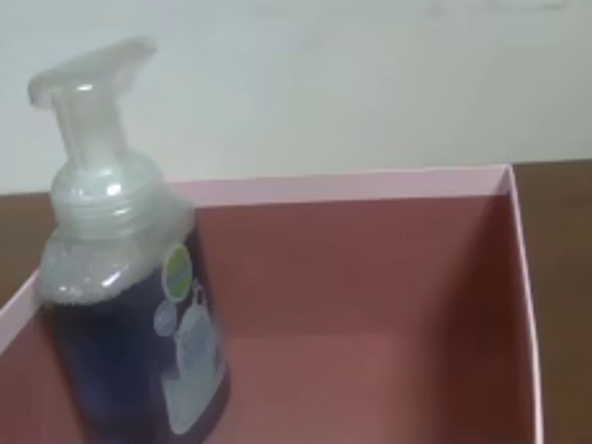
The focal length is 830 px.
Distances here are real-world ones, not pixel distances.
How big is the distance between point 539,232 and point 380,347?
0.502 ft

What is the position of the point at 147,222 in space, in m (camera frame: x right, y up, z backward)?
(-0.056, 0.000, -0.332)

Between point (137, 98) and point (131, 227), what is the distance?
32.5 centimetres

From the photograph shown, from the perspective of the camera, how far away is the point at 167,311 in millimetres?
340

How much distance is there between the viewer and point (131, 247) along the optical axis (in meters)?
0.329

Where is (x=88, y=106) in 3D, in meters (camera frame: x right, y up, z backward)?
(-0.075, 0.042, -0.322)

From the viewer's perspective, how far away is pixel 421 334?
424 millimetres

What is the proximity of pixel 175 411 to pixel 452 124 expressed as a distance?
33.7cm

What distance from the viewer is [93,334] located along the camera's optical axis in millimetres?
332

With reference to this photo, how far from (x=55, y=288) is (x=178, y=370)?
6.0 cm

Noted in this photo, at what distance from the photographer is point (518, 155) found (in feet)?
2.004

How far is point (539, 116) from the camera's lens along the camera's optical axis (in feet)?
1.951

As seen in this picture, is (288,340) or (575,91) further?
(575,91)

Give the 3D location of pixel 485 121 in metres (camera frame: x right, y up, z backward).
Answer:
(0.141, 0.073, -0.603)

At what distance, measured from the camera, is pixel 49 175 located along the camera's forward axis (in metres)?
0.678

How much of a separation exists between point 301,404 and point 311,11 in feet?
0.988

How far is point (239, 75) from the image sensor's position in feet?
2.020

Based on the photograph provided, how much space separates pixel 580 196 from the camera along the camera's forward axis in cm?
54.7

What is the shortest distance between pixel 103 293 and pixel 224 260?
106 mm
